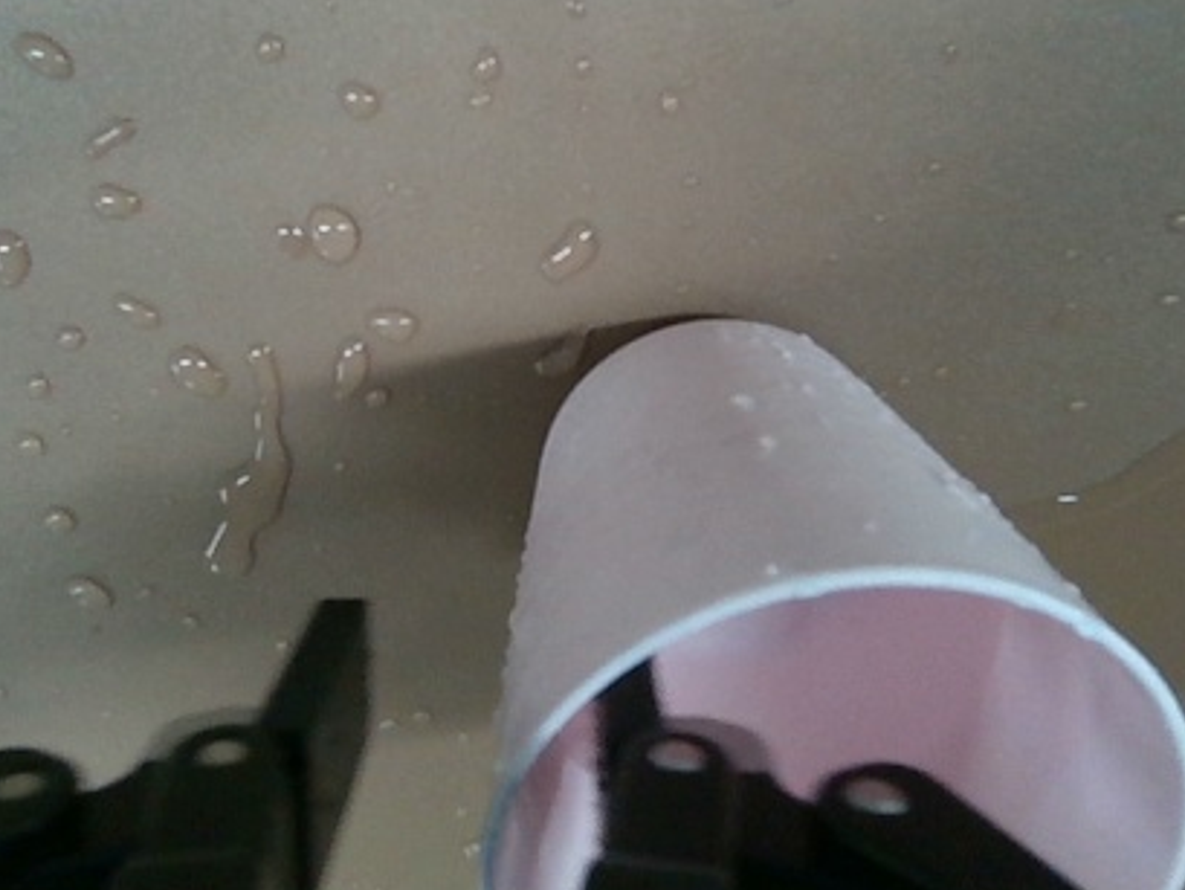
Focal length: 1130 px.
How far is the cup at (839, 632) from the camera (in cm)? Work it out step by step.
Actual span ~ 6.3 cm
Edges: (510, 650), (1100, 619)
Span in pixels = sqrt((1100 - 510)**2 + (650 - 619)**2) = 591 px
Depth = focal length * actual span / span in pixels = 1130 * 6.3 / 591 = 12.0 cm
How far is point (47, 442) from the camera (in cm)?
19.0
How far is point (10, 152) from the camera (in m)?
0.17
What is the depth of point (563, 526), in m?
0.15
